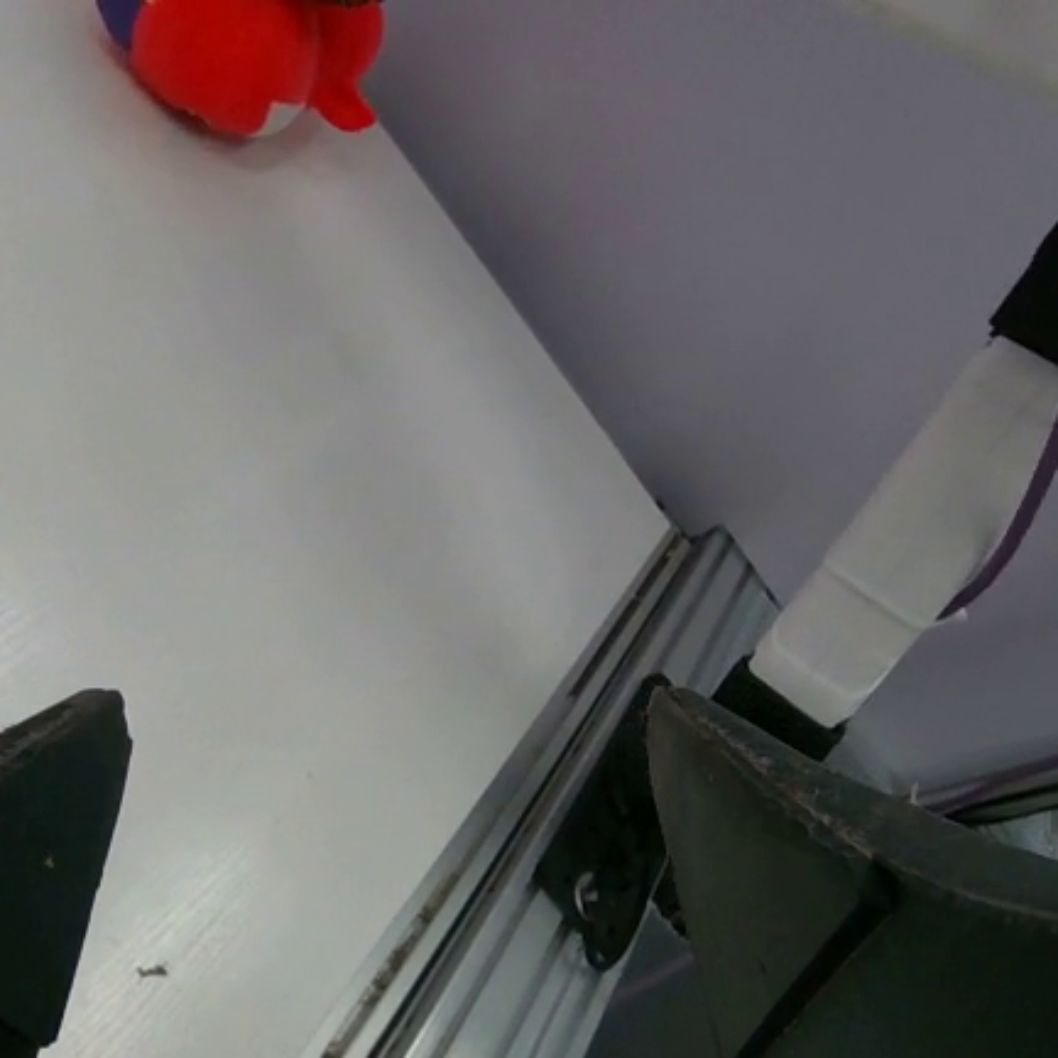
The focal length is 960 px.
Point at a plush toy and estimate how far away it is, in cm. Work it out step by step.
Location: (233, 62)
Edges: (131, 68), (366, 68)
Span in pixels = 366 - 131 = 235 px
True span ~ 13.7 cm
Distance = focal length * true span / span in pixels = 960 * 13.7 / 235 = 56.0 cm
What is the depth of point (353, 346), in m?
0.595
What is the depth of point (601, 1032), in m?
0.510
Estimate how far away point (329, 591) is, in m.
0.506
